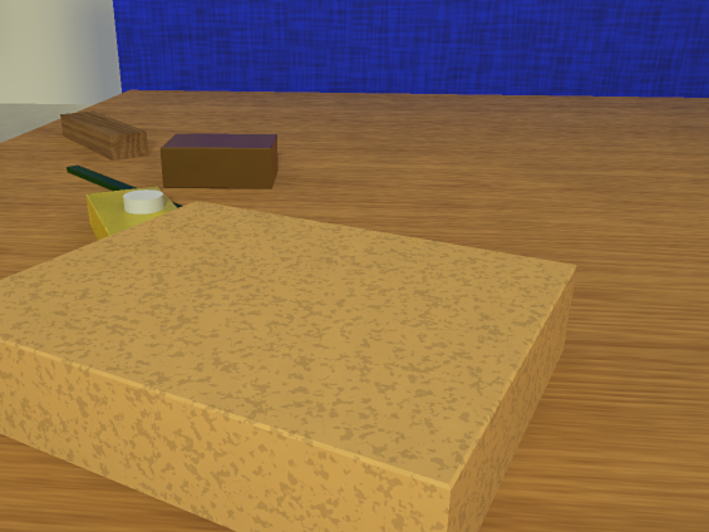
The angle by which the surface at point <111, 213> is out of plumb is 90 degrees.
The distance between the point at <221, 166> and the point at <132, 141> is 5.1 in.
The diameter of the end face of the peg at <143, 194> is 0.8 in.
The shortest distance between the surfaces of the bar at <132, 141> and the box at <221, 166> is 2.5 in.
